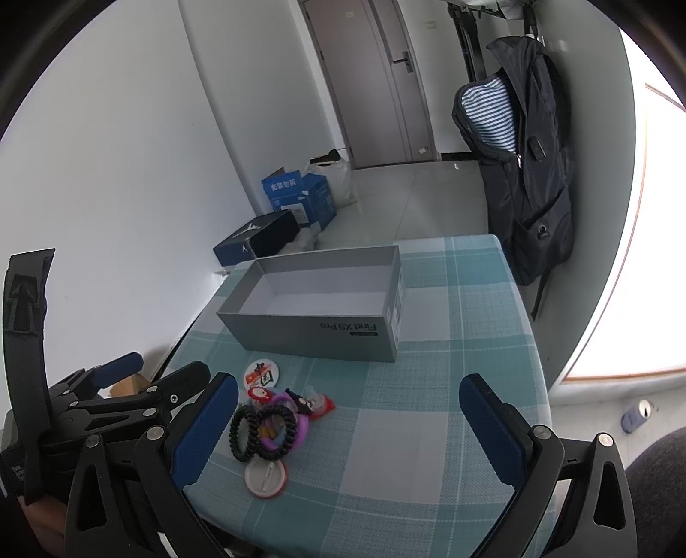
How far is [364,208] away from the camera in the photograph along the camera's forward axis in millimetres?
1584

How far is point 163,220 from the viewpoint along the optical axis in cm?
84.9

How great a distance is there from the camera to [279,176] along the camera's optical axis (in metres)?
1.295

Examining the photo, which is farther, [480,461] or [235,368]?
[235,368]

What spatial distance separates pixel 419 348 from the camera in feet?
0.783

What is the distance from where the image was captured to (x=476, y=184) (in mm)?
1513

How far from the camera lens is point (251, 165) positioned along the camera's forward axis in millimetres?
1301

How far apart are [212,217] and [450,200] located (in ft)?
4.256

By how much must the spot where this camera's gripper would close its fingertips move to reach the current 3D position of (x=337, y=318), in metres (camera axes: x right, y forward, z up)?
(-0.012, 0.079, 0.020)

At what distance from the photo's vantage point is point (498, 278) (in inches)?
10.62

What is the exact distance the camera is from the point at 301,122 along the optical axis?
1692 millimetres

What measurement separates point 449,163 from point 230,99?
1779 mm

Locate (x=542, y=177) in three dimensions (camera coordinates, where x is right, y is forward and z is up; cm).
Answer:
(30.8, 31.0, 19.3)

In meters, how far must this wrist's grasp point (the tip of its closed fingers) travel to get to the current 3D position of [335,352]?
0.119

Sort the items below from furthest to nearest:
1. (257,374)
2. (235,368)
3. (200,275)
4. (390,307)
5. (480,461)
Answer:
1. (200,275)
2. (235,368)
3. (257,374)
4. (390,307)
5. (480,461)

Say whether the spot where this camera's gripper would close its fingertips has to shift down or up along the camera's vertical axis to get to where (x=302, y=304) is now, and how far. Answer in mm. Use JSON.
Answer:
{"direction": "up", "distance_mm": 28}

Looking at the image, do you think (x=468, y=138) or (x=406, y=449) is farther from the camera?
(x=468, y=138)

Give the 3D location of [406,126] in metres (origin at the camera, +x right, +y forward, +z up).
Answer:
(0.496, 1.975, 1.535)

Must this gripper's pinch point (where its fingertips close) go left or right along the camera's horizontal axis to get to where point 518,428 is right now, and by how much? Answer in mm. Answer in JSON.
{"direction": "right", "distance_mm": 52}

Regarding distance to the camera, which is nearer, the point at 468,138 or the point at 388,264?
the point at 388,264

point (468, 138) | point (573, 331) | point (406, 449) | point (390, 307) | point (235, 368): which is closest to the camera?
point (406, 449)

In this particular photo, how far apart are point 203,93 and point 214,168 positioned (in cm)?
43.0

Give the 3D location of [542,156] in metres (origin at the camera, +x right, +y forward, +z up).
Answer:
(0.295, 0.284, 0.217)

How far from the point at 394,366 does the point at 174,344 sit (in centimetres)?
106.0

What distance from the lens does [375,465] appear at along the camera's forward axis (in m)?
0.170

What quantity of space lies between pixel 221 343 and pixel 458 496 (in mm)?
315

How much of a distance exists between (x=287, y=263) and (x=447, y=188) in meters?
1.581
